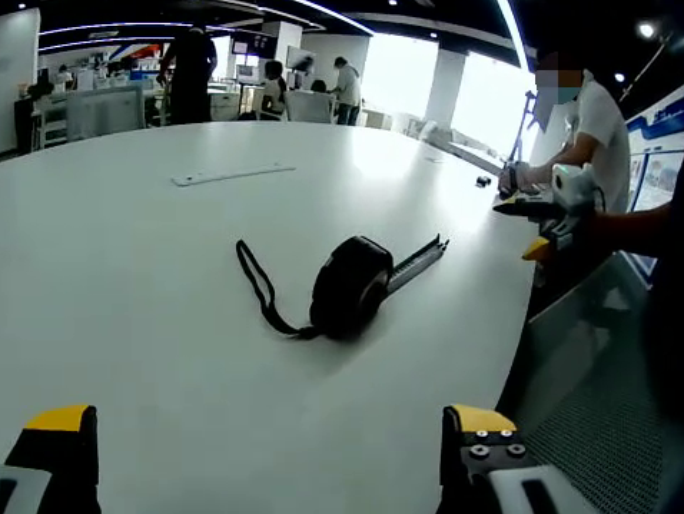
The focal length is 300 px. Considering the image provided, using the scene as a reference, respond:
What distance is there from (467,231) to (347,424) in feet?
1.836

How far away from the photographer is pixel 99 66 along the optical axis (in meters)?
3.564

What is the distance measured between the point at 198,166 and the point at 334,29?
23.705 ft

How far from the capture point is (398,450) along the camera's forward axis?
0.643 ft

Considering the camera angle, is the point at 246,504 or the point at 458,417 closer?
the point at 458,417

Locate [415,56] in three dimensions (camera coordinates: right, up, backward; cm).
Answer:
(171.1, 405.3, -506.4)

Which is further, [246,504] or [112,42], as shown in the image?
[112,42]

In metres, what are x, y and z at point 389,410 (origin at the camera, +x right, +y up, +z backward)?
(0.045, -0.125, -0.226)

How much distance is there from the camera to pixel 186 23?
4133 millimetres

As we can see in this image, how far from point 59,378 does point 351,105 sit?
466.3 cm

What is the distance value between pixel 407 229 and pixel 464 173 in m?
1.045

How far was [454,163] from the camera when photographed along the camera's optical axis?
1598 millimetres

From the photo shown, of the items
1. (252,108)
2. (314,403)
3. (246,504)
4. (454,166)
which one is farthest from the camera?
(252,108)

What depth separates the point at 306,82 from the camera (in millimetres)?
4110

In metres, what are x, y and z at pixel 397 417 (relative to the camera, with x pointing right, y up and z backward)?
(0.051, -0.130, -0.222)

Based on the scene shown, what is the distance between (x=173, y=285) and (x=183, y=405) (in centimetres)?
14.0

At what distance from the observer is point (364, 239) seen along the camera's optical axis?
0.918 feet

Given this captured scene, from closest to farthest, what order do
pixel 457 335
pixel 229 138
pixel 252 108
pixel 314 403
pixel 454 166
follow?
pixel 314 403 < pixel 457 335 < pixel 229 138 < pixel 454 166 < pixel 252 108

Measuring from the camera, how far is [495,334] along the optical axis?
0.353 meters

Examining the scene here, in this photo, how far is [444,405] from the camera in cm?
24.3

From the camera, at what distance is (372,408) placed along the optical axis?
0.224 m

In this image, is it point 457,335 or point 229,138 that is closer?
point 457,335

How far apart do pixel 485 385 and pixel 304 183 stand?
0.504m
